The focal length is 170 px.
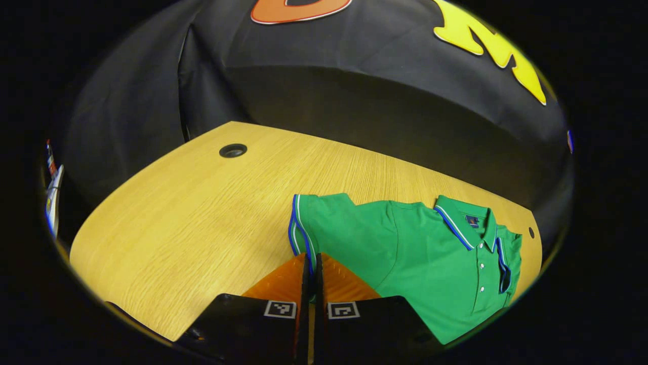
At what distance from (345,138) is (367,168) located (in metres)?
0.081

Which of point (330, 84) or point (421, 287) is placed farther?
point (330, 84)

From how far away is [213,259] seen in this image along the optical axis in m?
0.113

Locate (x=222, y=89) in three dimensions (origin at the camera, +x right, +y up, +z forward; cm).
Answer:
(-24.3, 26.1, 27.0)

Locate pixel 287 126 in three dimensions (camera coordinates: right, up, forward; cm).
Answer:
(-7.2, 13.2, 30.2)

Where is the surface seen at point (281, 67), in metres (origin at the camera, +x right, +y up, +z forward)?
(-0.075, 0.236, 0.208)

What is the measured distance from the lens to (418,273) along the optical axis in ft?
0.405

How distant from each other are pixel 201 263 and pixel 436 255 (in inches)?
9.95

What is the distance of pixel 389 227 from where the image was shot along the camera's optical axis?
0.562ft

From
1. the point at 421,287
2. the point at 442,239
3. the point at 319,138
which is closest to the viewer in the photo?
the point at 421,287

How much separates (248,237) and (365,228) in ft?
0.409

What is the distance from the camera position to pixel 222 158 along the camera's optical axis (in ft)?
0.750

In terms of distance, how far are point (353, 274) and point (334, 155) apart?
21.3 cm

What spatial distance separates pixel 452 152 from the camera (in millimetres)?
236

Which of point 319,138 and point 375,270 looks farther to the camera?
point 319,138

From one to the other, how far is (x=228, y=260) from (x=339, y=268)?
0.102 metres

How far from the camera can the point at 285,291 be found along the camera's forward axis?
0.249 ft

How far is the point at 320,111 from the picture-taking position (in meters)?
0.261

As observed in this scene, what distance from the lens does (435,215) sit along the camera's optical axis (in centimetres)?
18.7

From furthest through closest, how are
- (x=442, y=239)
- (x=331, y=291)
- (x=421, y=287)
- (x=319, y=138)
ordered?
(x=319, y=138), (x=442, y=239), (x=421, y=287), (x=331, y=291)

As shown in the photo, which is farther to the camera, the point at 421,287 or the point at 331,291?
the point at 421,287

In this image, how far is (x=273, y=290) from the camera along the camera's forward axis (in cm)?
7.5
